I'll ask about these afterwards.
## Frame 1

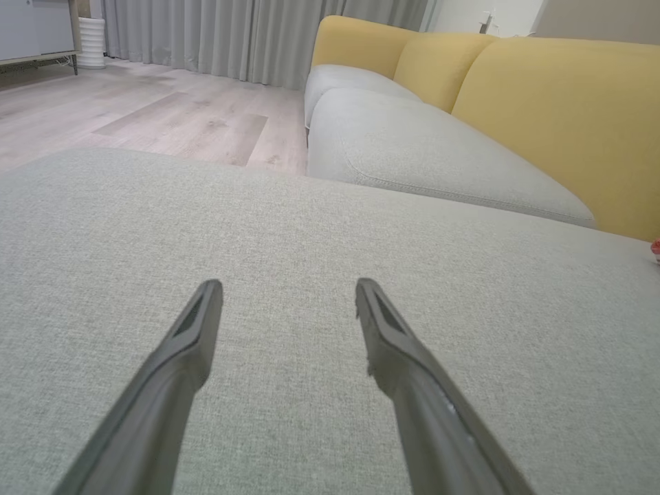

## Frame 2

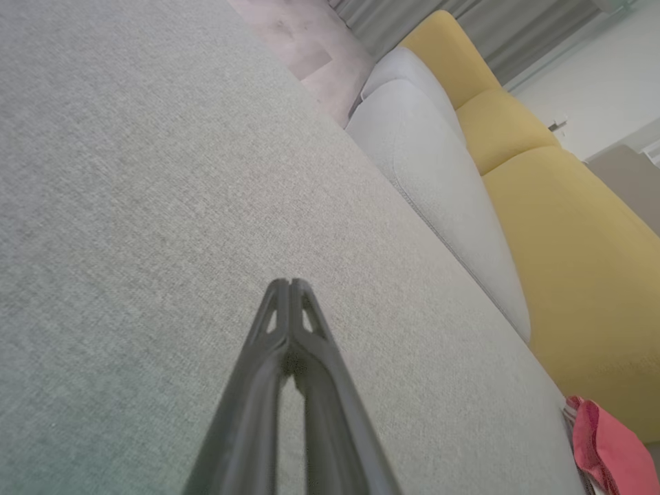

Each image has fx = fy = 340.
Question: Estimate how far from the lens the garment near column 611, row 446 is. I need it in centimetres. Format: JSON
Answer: {"estimate_cm": 42.3}

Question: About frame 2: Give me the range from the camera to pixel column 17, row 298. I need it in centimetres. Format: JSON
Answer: {"estimate_cm": 10.0}

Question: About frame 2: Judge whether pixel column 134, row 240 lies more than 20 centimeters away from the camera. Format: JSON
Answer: {"estimate": false}

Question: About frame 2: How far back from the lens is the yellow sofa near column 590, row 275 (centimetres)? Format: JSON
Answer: {"estimate_cm": 89.6}

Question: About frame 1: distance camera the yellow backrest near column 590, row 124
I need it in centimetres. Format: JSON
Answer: {"estimate_cm": 86.4}

